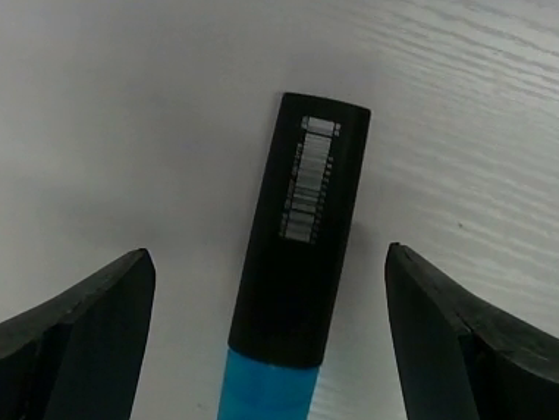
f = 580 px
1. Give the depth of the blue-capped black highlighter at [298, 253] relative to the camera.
15.5 centimetres or so.
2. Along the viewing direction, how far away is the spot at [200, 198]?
I'd estimate 17.0 centimetres.
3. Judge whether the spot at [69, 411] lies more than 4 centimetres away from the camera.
Yep
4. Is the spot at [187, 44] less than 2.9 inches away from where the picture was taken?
Nope
